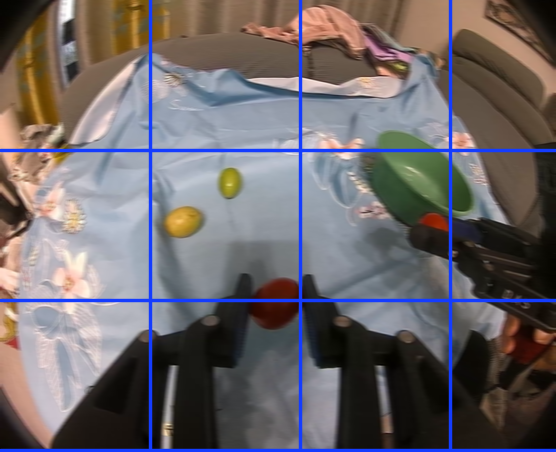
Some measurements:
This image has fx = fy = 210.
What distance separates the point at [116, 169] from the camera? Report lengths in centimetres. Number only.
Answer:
26.2
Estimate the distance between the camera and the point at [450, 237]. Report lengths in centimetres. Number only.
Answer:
10.7
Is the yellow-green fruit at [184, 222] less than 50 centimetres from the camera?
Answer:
yep
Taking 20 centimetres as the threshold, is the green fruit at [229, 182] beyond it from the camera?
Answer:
yep
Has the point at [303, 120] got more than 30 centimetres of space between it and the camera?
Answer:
yep
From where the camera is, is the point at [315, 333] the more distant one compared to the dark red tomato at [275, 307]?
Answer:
nope
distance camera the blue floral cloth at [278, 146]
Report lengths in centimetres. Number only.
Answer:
33.1
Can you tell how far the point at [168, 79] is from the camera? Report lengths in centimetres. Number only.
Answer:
38.5
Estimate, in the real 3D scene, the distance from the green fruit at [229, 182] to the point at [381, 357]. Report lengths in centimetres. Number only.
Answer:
25.8
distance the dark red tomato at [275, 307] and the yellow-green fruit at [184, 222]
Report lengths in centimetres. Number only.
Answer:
17.2
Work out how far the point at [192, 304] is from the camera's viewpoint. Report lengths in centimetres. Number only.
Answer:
19.5
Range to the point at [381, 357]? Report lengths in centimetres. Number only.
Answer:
6.2
